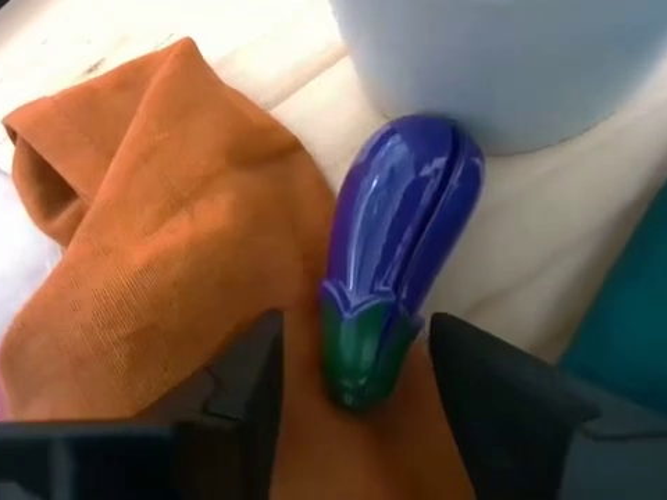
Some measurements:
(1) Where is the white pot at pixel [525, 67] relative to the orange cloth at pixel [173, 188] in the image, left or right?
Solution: right
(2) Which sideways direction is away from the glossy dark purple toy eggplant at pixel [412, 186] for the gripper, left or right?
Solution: left
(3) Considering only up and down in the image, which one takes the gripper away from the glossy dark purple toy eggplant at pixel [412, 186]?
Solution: down
